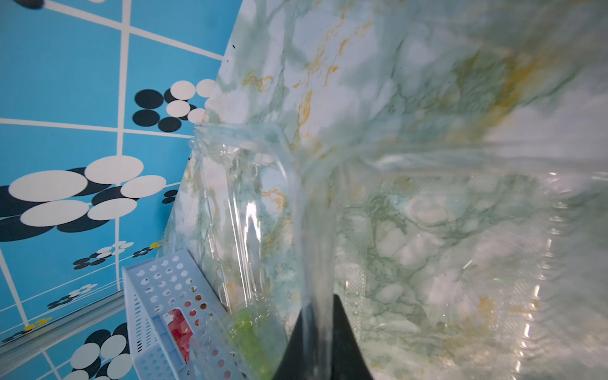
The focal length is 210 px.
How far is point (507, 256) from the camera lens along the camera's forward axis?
0.108 meters

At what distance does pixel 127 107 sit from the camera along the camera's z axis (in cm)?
23.4

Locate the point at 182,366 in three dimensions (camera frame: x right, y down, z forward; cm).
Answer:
(-15.4, 19.3, 24.4)

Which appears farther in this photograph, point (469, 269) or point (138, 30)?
point (138, 30)

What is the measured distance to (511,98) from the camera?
97 millimetres

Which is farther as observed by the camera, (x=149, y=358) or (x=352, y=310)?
(x=149, y=358)

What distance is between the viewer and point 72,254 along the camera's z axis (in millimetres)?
368

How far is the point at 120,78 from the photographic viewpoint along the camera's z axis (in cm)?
20.9

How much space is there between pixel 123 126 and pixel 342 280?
29.2cm

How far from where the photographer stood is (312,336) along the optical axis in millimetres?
70

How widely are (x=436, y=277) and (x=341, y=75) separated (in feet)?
0.440

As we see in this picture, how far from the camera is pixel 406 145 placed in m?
0.126

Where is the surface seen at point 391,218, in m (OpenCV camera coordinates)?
(0.050, 0.020, 0.140)

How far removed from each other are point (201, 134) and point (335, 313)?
10.07 inches

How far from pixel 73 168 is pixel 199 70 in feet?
0.629

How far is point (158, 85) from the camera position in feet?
0.773

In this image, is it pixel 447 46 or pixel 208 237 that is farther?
pixel 208 237
